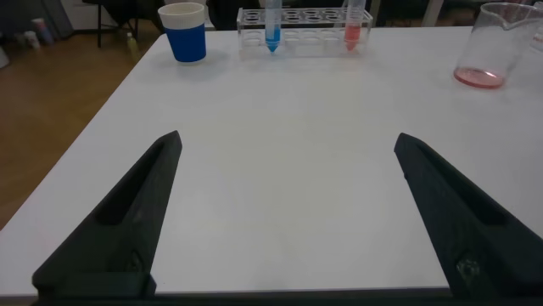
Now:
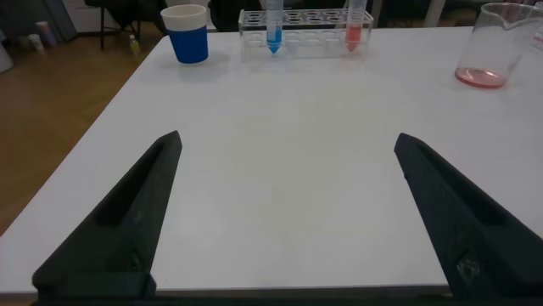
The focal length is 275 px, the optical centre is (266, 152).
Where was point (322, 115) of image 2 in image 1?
[321, 114]
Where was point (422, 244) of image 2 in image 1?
[422, 245]
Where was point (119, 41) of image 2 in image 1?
[116, 39]
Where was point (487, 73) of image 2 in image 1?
[486, 73]
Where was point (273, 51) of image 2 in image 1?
[272, 50]
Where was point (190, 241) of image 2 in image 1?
[188, 242]
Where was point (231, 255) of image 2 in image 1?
[229, 256]
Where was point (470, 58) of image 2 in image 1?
[469, 58]
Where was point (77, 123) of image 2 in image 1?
[74, 122]
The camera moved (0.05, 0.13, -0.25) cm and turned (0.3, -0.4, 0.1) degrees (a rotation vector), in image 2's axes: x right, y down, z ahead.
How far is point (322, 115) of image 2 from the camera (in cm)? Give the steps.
Match in image 1: (321, 114)
Lens distortion: small
Without the rotation = (321, 114) rotated by (-0.3, 0.4, -0.1) degrees = (323, 115)
Disparity in x = 323 - 322 = 1 px, too small to triangulate
Estimated depth ~ 38.4 cm
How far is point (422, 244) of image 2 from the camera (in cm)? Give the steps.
Match in image 1: (422, 245)
Lens distortion: small
Without the rotation = (422, 245) rotated by (-0.3, 0.4, -0.1) degrees = (425, 247)
Disparity in x = 425 - 422 = 3 px, too small to triangulate
Estimated depth ~ 23.8 cm
